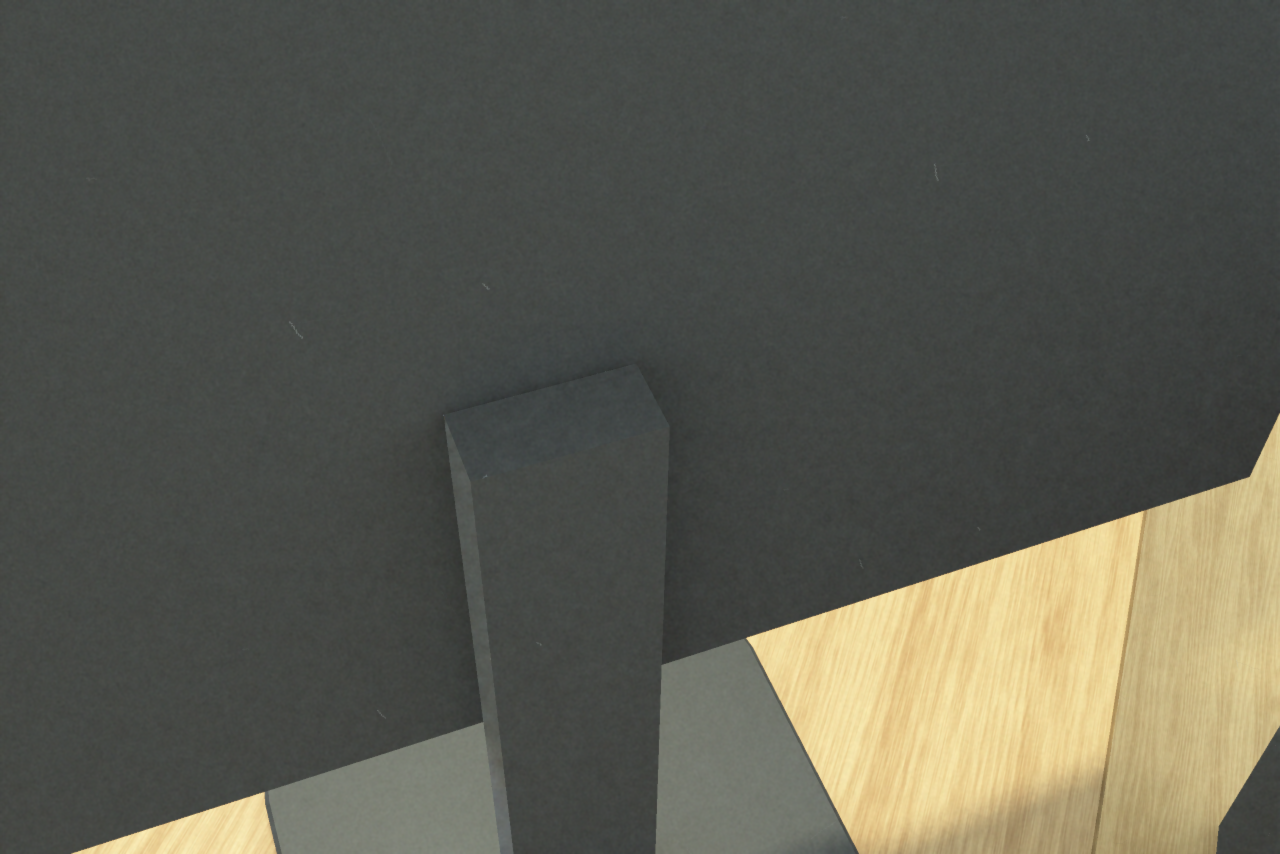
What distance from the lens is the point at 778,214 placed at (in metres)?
0.400

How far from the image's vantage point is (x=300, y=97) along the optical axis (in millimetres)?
322

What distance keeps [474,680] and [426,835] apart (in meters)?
0.143

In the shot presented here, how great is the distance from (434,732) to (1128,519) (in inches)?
15.24

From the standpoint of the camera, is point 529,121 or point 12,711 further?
point 12,711

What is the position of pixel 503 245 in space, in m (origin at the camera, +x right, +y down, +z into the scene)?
(-0.033, -0.045, 0.373)

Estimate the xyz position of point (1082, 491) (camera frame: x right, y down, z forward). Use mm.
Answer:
(163, 24, 561)

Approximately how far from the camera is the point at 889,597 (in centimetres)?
71.0

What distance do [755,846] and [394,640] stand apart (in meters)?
0.215

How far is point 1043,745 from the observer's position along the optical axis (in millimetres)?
658

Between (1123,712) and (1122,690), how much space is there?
1.02 inches

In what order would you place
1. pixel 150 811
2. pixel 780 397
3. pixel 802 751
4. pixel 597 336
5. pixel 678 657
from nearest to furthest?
pixel 597 336 → pixel 780 397 → pixel 150 811 → pixel 678 657 → pixel 802 751

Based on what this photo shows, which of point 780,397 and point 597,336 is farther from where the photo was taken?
point 780,397

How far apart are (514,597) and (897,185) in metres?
0.156

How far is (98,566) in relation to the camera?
0.400 metres

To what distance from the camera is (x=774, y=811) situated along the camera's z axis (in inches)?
24.59

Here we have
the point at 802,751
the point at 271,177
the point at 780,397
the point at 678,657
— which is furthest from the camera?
the point at 802,751

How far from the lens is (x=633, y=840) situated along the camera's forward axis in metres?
0.569

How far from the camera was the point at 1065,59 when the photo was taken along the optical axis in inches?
15.66

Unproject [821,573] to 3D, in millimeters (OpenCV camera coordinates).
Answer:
(64, 52, 535)

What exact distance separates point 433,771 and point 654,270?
315 mm

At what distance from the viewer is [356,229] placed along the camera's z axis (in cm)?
35.3
